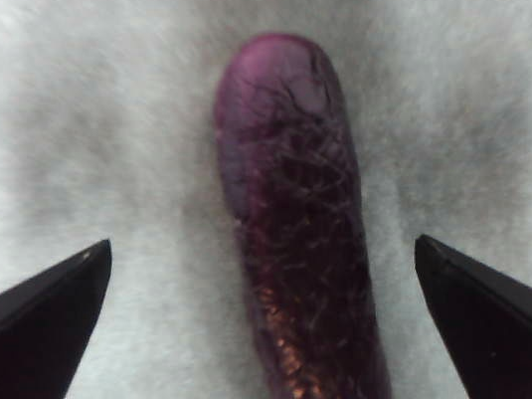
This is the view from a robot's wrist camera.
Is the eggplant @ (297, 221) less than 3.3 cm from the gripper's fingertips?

Yes

